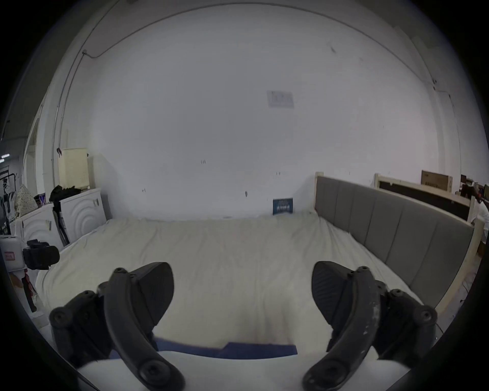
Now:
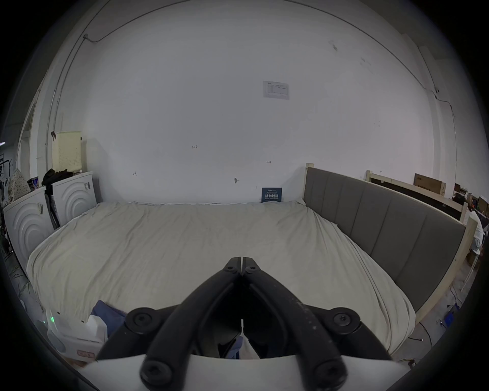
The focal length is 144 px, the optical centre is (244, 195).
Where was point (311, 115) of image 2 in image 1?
[317, 123]
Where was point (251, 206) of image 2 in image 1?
[263, 219]
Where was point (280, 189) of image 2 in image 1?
[290, 200]
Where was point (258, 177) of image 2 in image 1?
[268, 189]
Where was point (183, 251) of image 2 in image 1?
[199, 271]
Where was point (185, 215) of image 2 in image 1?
[198, 232]
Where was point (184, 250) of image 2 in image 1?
[200, 269]
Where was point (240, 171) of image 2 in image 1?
[250, 184]
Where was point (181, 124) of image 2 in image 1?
[188, 139]
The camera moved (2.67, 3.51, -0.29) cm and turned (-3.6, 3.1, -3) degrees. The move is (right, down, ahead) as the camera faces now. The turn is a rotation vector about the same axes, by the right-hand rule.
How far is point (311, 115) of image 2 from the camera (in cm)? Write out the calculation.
Match in image 1: (317, 123)
Lens distortion: too large to triangulate
Depth ~ 107.0 cm
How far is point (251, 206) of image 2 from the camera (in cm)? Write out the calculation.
Match in image 1: (263, 219)
Lens distortion: small
With the camera's turn undone = (263, 219) rotated by (3.6, -3.1, 3) degrees = (254, 210)
Parallax in y = 210 - 206 = 4 px, too small to triangulate
Depth ~ 109.6 cm
